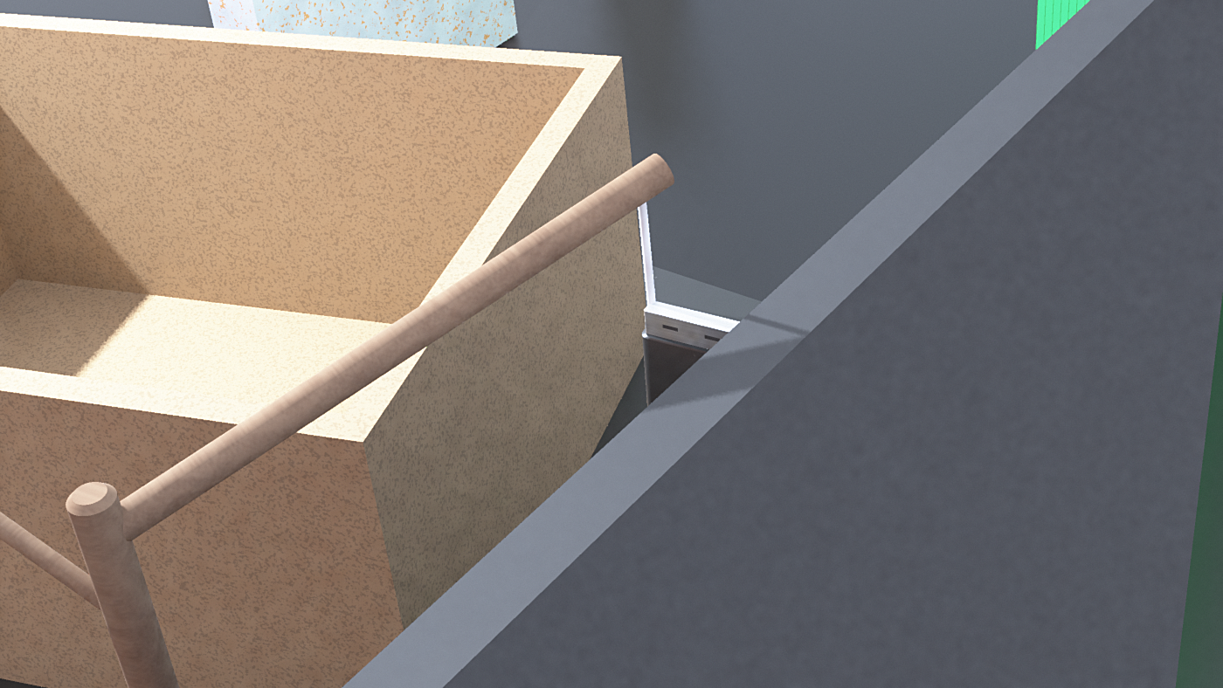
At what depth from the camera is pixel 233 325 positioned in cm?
104.0

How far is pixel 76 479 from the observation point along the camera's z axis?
0.73 meters

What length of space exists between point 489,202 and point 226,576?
0.939ft

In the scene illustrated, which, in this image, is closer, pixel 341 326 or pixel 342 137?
pixel 342 137

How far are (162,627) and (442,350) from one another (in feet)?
0.56

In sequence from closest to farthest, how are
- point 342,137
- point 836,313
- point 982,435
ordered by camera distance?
1. point 836,313
2. point 982,435
3. point 342,137

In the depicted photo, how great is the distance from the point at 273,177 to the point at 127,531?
53.0cm

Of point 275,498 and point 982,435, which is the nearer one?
point 982,435

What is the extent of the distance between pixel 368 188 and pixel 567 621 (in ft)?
1.80

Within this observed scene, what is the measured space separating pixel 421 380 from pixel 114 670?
20.8 centimetres

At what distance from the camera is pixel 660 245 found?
2.36 meters

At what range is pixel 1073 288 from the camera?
27.02 inches

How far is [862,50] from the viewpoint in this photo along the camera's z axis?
273.9 centimetres

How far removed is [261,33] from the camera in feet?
3.13

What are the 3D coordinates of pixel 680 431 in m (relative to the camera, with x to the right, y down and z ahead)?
(0.018, 0.023, 0.491)

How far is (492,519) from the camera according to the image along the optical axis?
802 millimetres

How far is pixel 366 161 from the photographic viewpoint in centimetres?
96.6

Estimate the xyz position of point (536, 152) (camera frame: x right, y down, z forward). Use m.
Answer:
(-0.033, -0.085, 0.828)

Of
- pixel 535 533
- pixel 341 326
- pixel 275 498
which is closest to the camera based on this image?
pixel 535 533

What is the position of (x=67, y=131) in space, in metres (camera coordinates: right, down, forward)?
(-0.297, -0.116, 1.019)

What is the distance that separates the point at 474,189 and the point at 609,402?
129mm

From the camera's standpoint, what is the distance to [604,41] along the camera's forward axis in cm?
283.9
